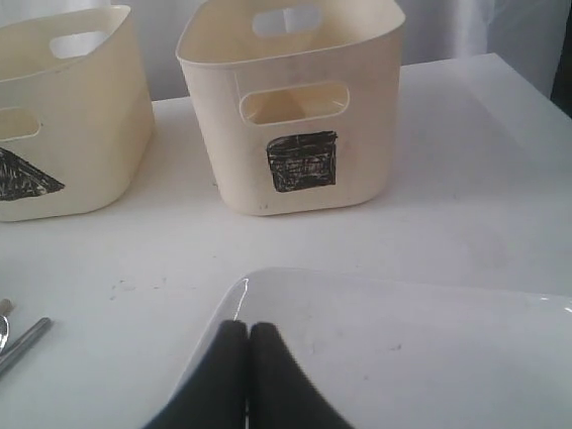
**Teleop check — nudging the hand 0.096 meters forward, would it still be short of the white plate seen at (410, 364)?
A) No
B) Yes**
B

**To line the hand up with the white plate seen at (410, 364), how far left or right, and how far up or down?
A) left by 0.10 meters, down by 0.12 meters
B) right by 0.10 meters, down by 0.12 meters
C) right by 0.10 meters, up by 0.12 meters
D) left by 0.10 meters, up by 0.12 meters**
B

